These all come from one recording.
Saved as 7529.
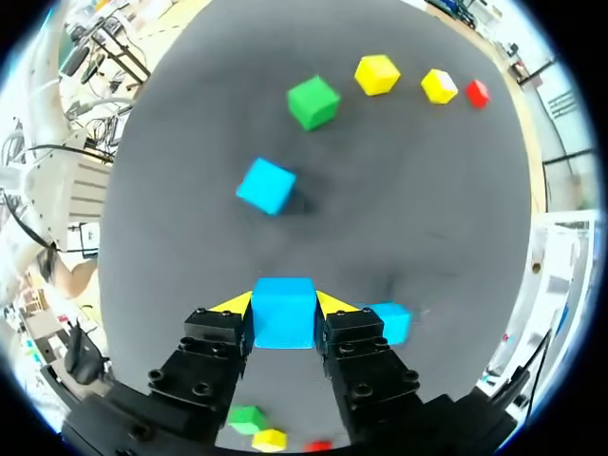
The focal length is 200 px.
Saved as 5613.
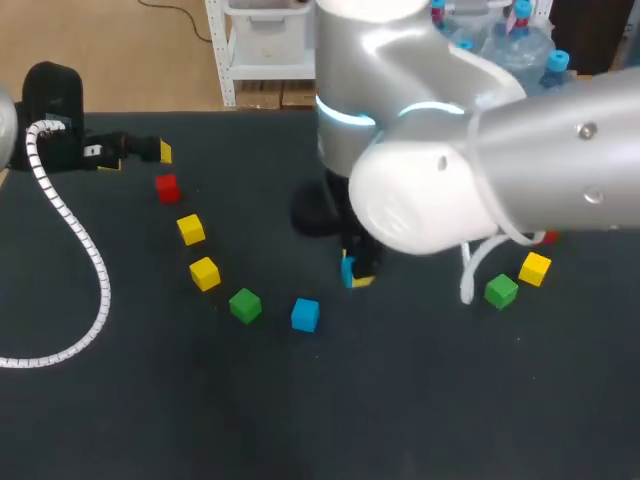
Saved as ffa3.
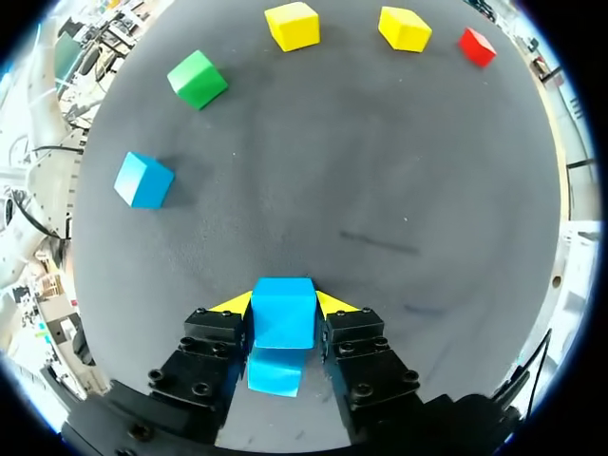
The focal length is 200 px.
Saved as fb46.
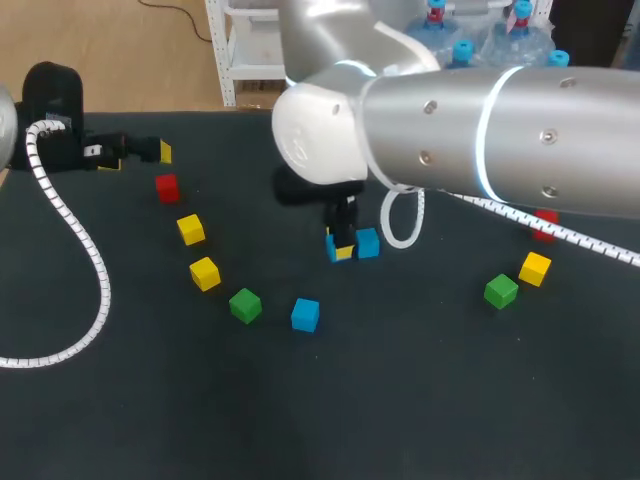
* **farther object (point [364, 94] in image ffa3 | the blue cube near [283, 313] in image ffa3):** point [364, 94] in image ffa3
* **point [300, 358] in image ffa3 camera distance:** 3.5 in
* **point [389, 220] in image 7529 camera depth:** 6.4 in
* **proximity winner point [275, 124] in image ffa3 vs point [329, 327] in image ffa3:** point [329, 327] in image ffa3
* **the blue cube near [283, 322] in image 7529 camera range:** 3.3 in
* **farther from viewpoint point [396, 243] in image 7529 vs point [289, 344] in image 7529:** point [396, 243] in image 7529
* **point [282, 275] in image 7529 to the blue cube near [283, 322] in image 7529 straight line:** 3.1 in
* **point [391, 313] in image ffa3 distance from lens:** 4.2 in
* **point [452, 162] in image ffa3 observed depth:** 3.9 in
